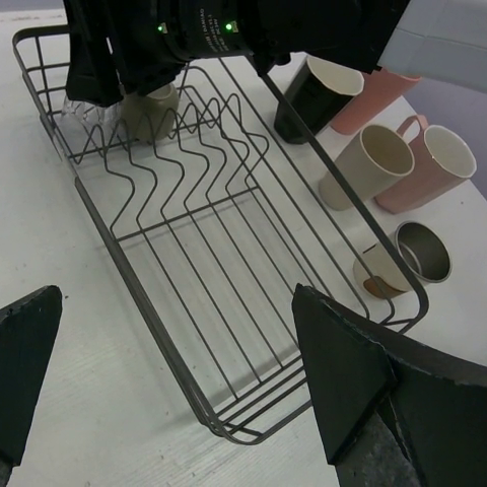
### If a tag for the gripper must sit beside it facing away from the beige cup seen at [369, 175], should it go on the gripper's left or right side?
left

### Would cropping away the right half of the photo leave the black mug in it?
no

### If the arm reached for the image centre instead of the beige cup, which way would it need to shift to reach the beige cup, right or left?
right

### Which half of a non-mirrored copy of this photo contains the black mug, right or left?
right

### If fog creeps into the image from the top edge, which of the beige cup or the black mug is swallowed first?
the black mug

